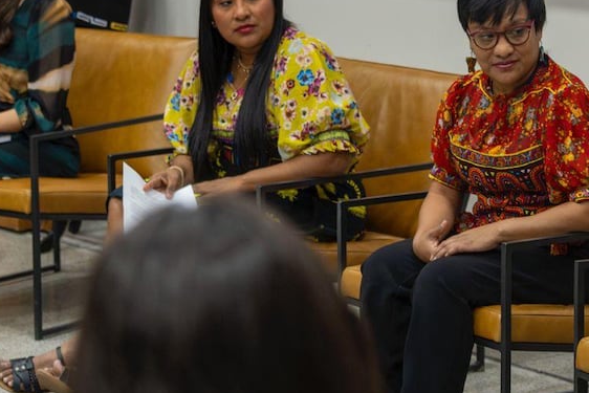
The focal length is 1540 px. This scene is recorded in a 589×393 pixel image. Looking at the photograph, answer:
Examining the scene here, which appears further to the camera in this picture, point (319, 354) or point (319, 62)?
point (319, 62)

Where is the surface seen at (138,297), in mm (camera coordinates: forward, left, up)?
(1061, 106, -69)

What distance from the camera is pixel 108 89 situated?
17.6 ft

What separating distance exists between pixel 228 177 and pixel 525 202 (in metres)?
1.02

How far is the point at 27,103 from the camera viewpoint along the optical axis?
515 cm

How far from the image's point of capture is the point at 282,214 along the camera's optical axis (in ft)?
14.3

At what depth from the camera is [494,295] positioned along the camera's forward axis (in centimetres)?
366

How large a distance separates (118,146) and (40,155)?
10.8 inches

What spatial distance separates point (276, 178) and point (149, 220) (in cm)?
325

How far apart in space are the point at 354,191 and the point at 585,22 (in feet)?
2.89

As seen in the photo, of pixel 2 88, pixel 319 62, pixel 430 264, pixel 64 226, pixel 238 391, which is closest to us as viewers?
pixel 238 391

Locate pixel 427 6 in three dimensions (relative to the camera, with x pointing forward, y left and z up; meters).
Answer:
(5.12, -0.44, 0.64)

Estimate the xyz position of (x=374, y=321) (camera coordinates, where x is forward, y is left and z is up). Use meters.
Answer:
(3.84, -0.20, -0.31)

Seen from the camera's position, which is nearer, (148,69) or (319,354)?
(319,354)

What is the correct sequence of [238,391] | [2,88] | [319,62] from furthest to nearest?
[2,88] → [319,62] → [238,391]

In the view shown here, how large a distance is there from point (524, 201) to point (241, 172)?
3.32ft

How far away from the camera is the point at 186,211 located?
111 centimetres

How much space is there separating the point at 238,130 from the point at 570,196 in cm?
113

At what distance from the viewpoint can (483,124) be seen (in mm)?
3839

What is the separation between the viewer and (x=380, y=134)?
4.56 metres

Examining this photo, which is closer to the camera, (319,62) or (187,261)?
(187,261)

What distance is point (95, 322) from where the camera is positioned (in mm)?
1089

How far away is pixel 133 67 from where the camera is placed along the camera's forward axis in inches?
208
